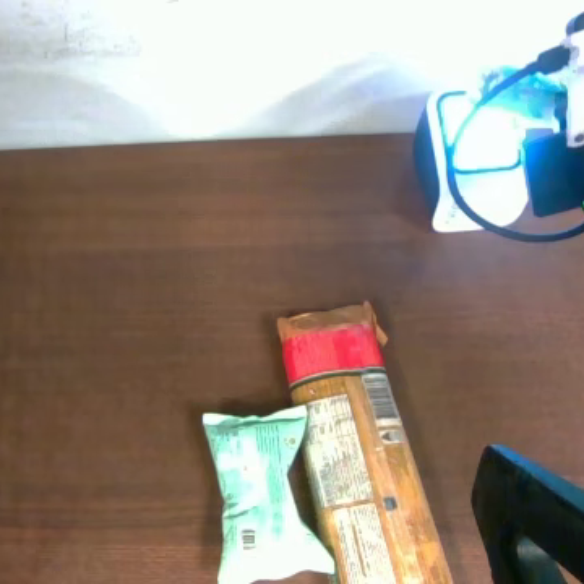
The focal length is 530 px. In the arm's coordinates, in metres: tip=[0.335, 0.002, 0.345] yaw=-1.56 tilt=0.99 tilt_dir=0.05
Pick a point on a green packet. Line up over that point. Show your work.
Green packet: at (273, 549)
Going straight down, the gripper lands at: (243, 571)
Gap right in the picture: about 0.022 m
Gap up in the picture: about 0.014 m
Picture right, in the arm's axes = (cos(yaw), sin(yaw)) = (cos(-1.56), sin(-1.56)) = (0.011, -1.000)
Picture up, in the arm's axes = (-sin(yaw), cos(yaw)) = (1.000, 0.011)
Move = gap right * picture right + gap up * picture up = 0.022 * (0.011, -1.000) + 0.014 * (1.000, 0.011) = (0.014, -0.022) m
Target = tip + move = (0.335, 0.002) + (0.014, -0.022) = (0.349, -0.020) m
Length of the move = sqrt(0.014^2 + (-0.022)^2) = 0.026 m
Already lined up (within 0.02 m)? 0.026 >= 0.02, so no
